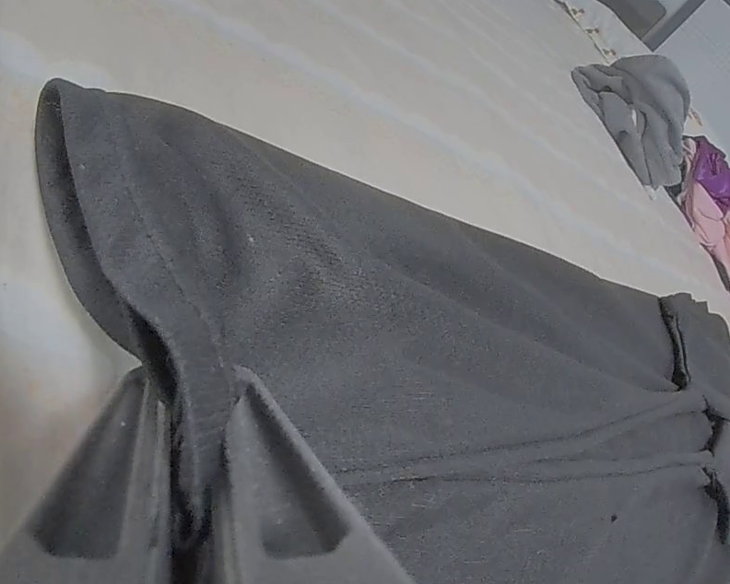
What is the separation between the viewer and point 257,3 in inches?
8.12

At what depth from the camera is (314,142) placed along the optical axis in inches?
7.31

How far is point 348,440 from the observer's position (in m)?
0.140

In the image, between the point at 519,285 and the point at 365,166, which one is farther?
the point at 519,285

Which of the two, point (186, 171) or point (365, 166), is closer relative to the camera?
point (186, 171)

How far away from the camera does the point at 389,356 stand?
15.7cm

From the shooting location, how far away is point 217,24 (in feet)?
0.579

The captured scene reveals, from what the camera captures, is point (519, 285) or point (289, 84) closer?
point (289, 84)

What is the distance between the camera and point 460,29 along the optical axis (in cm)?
41.3

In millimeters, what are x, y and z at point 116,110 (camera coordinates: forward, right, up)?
(110, -65, 47)

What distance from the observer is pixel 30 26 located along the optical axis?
109mm

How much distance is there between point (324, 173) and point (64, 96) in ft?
0.306

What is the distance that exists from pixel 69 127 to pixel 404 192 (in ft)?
0.479

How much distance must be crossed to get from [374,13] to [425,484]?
281 mm

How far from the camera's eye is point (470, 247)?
212mm

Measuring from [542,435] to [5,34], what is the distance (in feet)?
0.811

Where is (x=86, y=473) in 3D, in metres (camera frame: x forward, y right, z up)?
(0.064, -0.038, -0.029)

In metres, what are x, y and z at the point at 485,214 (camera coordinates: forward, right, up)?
(0.257, 0.063, 0.038)

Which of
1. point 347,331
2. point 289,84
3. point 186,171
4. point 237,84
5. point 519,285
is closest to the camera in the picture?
point 186,171

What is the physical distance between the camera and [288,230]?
14.0 cm

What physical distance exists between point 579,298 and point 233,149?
214 millimetres

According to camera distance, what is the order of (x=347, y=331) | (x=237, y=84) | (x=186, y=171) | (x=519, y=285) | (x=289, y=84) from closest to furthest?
(x=186, y=171) → (x=347, y=331) → (x=237, y=84) → (x=289, y=84) → (x=519, y=285)

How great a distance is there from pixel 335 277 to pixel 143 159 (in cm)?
6.6
